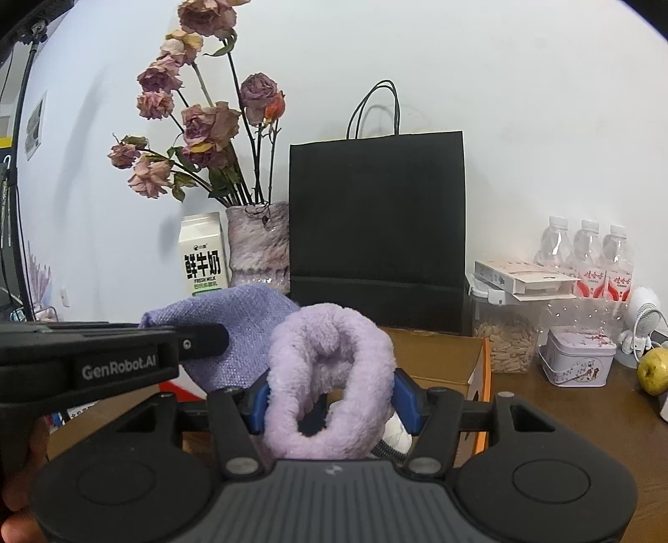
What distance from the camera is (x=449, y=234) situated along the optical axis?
1.174 ft

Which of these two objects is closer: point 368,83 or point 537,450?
point 537,450

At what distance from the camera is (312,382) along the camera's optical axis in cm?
13.2

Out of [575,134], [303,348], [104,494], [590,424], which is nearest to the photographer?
[104,494]

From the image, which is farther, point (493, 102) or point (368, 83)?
point (368, 83)

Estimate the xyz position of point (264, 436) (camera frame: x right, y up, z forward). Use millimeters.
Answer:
(-24, -44, 94)

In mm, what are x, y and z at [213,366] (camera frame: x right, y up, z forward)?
(-68, -36, 162)

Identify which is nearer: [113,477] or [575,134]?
[113,477]

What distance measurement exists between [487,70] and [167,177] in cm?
54.0

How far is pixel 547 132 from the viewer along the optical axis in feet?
1.165

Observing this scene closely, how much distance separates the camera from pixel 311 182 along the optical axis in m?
0.416

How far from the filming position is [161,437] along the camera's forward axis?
61 millimetres

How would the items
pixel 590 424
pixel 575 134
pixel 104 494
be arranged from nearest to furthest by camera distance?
pixel 104 494 < pixel 590 424 < pixel 575 134

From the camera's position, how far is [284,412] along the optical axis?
0.333 ft

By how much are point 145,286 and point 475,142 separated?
2.871ft

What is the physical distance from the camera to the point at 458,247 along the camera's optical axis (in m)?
0.357

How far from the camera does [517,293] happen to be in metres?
0.323

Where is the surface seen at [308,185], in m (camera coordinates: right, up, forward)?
(-0.039, 0.165, 0.419)

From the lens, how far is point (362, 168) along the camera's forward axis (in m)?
0.386

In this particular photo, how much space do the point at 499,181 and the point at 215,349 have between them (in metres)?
0.465

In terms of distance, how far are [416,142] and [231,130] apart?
0.247m

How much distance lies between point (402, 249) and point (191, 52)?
1.455ft

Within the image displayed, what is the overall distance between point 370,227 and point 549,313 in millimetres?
292
